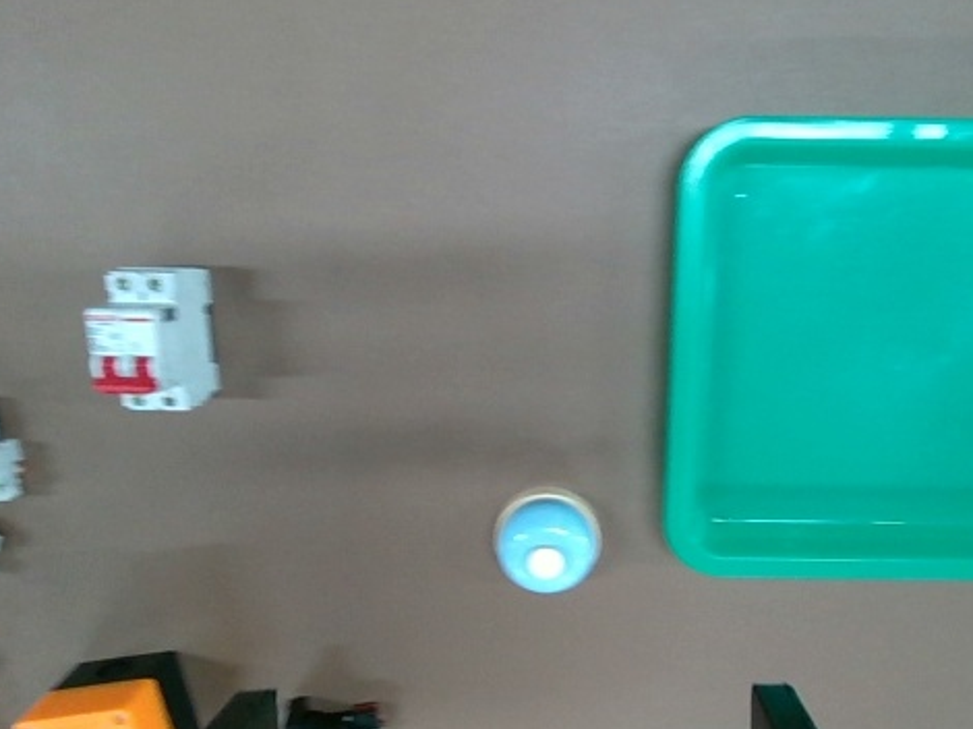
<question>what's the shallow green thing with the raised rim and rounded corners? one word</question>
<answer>tray</answer>
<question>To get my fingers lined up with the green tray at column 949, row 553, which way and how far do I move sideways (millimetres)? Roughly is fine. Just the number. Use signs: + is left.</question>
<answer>-248</answer>
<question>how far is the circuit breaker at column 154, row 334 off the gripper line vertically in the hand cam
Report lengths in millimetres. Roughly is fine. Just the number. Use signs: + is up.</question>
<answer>+69</answer>
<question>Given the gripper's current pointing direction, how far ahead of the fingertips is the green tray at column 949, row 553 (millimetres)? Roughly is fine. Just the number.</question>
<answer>318</answer>
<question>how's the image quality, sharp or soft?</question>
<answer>a bit soft and blurry</answer>
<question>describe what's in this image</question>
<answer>A brown-grey surface seen from above with a green tray on the right, a white electrical device with a red switch on the left, a round blue object with a white spot near the middle, and a few partly cut-off items along the left and bottom edges.</answer>
